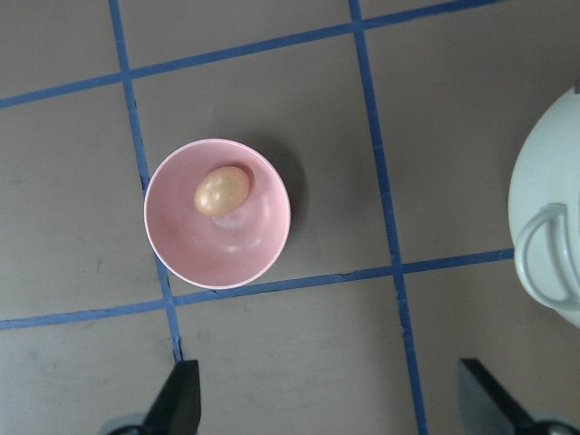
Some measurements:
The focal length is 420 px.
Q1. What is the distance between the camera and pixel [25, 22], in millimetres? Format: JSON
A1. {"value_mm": 443}

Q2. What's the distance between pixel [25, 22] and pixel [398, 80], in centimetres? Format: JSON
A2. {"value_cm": 40}

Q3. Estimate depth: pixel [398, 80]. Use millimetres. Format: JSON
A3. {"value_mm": 403}

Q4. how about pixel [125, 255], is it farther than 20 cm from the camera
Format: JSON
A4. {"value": true}

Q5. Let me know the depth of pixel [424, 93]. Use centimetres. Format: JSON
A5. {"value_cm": 40}

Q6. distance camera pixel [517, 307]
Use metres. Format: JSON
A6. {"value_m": 0.40}

